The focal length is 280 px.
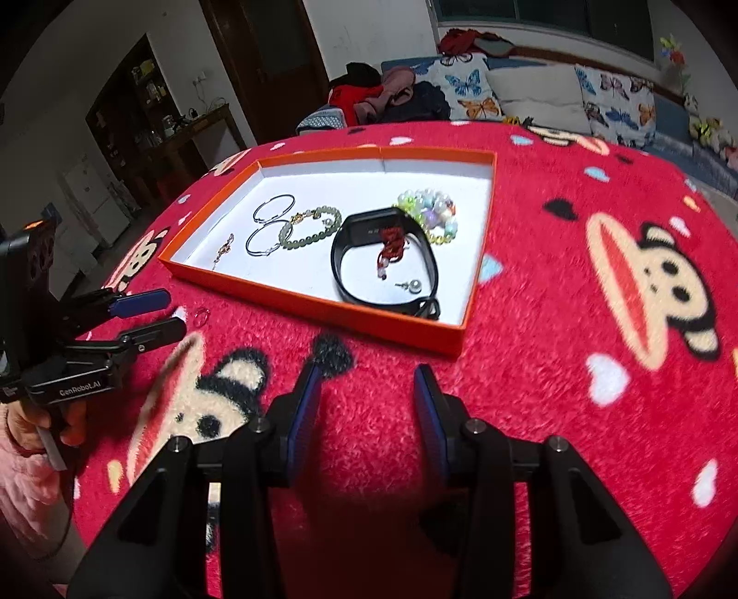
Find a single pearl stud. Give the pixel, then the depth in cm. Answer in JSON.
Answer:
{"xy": [415, 286], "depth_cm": 17.1}

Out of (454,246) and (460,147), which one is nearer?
(454,246)

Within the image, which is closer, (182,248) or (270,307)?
(270,307)

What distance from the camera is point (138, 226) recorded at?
273.3cm

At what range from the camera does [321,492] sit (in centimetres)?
11.1

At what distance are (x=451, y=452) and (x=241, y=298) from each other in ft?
0.63

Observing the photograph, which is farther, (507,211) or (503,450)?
(507,211)

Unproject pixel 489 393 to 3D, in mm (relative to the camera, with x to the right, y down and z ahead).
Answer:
(60, 47, 129)

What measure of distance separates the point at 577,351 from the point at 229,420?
0.21m

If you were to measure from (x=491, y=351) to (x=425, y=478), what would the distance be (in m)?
0.07

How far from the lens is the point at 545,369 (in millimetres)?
127

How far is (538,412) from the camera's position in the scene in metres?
0.12

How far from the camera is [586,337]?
0.13 metres

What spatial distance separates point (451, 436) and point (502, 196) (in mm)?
221

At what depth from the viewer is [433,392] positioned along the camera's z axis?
0.324ft

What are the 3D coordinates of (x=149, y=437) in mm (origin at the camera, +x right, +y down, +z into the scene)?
(-164, 101, 143)

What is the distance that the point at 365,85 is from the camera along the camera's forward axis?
1.15m

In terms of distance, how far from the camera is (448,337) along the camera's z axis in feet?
0.42
